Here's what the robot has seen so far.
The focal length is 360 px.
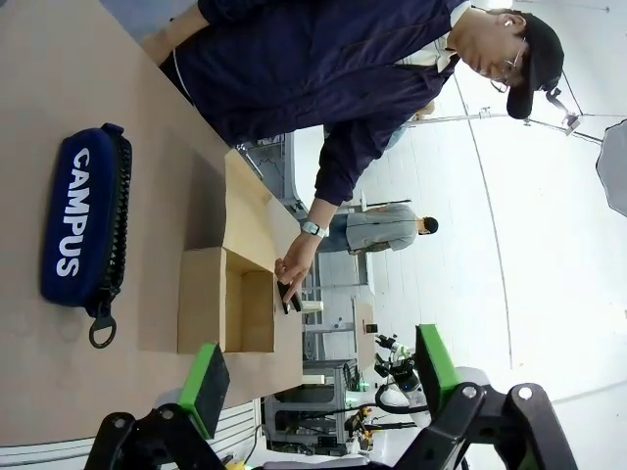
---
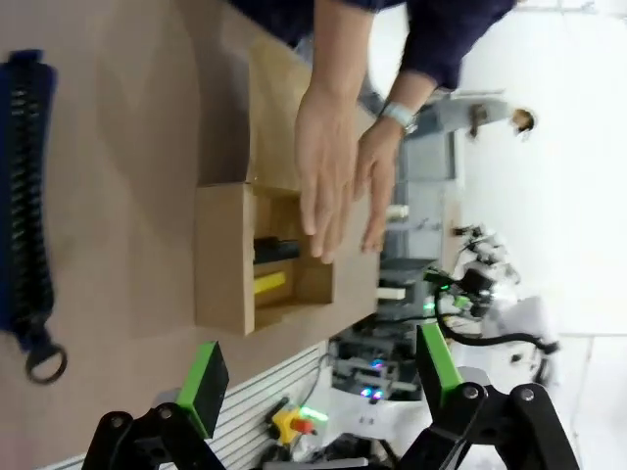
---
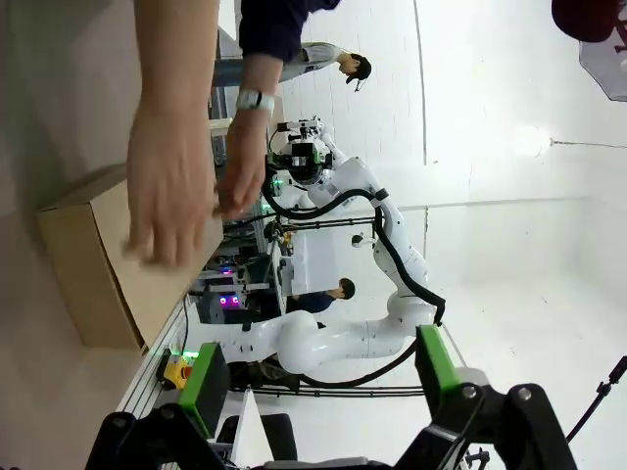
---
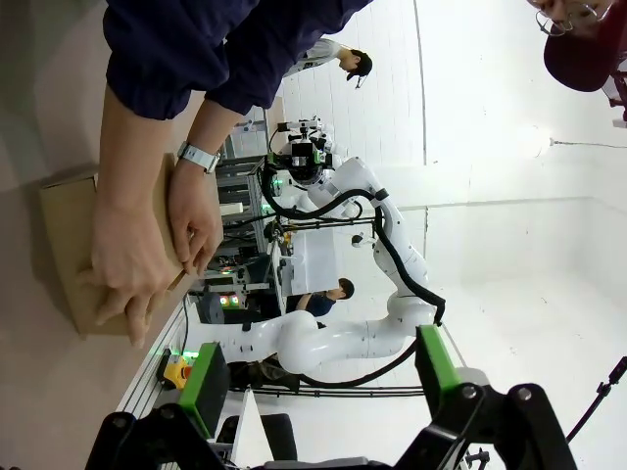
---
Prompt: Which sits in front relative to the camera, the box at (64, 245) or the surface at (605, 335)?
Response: Closer: the box at (64, 245)

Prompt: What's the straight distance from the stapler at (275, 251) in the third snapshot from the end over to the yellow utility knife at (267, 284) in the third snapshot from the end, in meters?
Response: About 0.065 m, straight-line.

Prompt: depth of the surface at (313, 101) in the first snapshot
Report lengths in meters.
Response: About 0.726 m from the camera.

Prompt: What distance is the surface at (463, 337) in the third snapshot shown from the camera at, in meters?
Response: I'd say 3.617 m.

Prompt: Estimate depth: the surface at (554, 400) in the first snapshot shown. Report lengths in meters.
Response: It's roughly 3.123 m from the lens.

